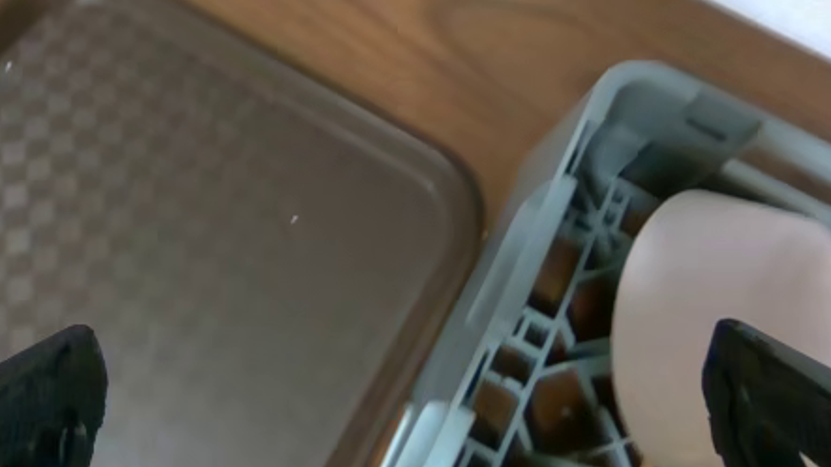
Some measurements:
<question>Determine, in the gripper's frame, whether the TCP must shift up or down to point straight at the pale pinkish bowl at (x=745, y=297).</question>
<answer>Down.</answer>
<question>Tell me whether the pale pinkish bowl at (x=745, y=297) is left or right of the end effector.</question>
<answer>Right.</answer>
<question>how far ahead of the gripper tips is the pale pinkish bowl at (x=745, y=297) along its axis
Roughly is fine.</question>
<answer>0.10m.</answer>
